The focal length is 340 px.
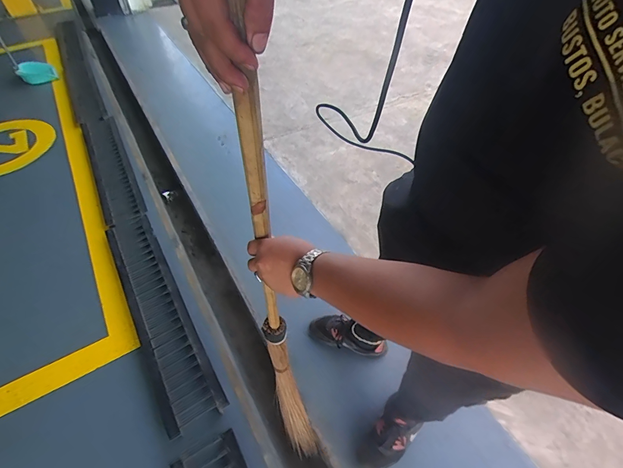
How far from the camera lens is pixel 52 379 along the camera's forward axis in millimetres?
1155

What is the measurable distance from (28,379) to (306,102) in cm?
186.7

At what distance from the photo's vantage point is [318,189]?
168.7 cm

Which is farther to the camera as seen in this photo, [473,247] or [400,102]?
[400,102]

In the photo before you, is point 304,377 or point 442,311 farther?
point 304,377

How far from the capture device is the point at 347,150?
1899 millimetres

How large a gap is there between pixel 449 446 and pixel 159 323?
1.04 meters

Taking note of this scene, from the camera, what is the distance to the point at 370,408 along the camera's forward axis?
3.445ft

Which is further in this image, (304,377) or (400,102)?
(400,102)

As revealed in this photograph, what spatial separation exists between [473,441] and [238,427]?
2.333 feet

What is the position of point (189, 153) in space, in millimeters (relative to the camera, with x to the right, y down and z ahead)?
(-661, -435, 1859)

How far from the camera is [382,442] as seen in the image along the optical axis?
98.2 centimetres

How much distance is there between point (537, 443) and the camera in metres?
1.03

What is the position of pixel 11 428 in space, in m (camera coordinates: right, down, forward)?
(-0.965, 0.624, 1.105)

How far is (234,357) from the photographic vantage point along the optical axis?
1.23 meters

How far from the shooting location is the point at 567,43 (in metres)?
0.16

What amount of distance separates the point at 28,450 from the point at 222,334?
696mm

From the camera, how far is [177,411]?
3.465ft

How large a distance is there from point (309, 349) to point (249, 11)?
1.12 metres

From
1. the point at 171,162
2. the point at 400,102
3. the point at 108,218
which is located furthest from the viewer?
the point at 400,102

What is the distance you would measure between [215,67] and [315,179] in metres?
1.44

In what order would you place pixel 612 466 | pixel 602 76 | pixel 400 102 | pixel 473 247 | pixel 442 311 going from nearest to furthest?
pixel 602 76
pixel 442 311
pixel 473 247
pixel 612 466
pixel 400 102

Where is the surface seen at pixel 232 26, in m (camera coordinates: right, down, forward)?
(-0.062, -0.163, 0.270)
